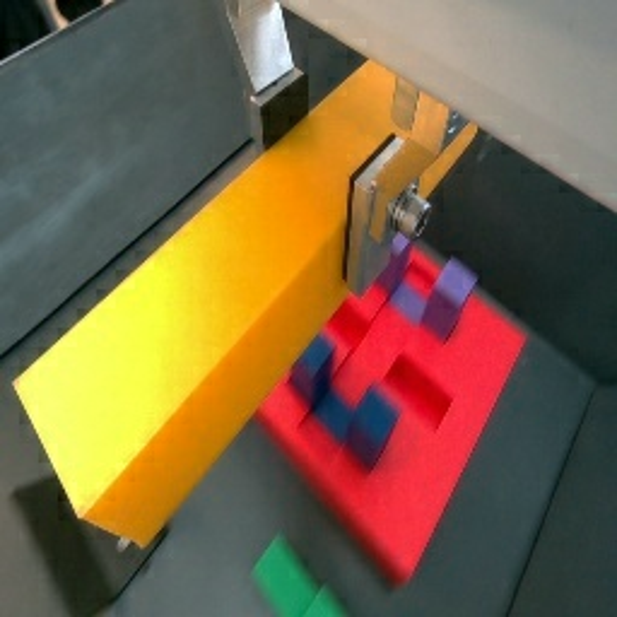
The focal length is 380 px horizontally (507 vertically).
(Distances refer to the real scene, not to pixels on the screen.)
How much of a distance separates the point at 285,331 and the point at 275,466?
0.980 feet

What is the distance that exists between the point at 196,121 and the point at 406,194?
1.698 feet

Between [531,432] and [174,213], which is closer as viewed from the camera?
[531,432]

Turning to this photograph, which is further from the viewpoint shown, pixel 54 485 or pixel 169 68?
pixel 169 68

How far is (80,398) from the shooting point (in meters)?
0.10

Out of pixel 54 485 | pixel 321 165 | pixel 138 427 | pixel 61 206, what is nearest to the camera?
pixel 138 427

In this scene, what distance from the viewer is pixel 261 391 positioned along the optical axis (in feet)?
0.43

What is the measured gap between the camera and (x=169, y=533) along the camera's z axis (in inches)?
14.61

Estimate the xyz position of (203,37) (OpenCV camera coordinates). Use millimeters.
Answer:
(-145, -302, 554)

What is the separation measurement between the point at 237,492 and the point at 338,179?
321 mm

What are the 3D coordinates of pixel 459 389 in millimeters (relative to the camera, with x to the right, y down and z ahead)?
(158, 61, 376)

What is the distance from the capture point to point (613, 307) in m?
0.38

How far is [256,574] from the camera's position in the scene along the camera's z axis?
317 mm

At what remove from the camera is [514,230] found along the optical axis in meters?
0.41

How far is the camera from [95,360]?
102 millimetres

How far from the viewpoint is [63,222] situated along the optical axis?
475 mm

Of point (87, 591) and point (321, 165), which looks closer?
point (321, 165)

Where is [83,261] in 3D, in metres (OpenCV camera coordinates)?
(-0.286, -0.046, 0.489)

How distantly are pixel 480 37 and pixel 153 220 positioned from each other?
0.54m

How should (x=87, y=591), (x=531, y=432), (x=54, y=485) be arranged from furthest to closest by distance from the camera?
(x=531, y=432) → (x=54, y=485) → (x=87, y=591)

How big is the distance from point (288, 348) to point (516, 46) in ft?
0.31

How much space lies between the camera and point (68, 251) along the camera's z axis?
0.48 metres

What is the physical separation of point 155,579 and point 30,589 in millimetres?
99
